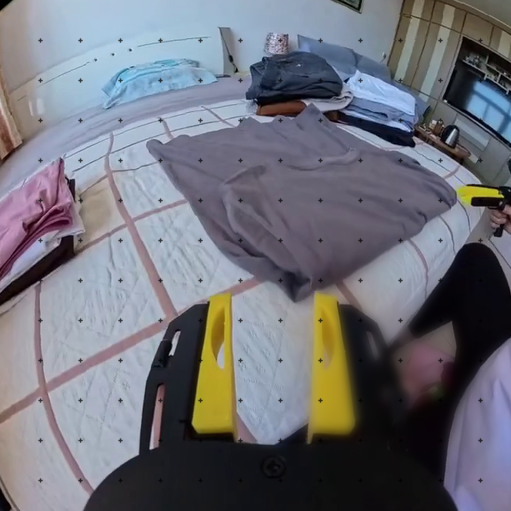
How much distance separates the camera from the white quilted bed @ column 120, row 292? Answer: About 25.2 cm.
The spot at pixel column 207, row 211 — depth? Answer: Maybe 35.2 cm.
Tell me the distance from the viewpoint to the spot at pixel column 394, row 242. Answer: Looks like 33.2 cm.
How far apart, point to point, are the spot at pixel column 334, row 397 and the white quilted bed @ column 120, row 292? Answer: I get 27.9 cm.
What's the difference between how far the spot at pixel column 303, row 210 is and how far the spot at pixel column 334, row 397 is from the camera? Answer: About 28.8 cm further away.
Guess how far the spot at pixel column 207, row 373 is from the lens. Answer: Looks like 7.2 cm.
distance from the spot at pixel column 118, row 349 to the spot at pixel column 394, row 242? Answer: roughly 43.1 cm
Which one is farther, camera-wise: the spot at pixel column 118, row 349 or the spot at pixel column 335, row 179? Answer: The spot at pixel column 335, row 179 is the more distant one.
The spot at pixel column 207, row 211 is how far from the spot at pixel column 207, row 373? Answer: About 30.8 cm, straight-line.
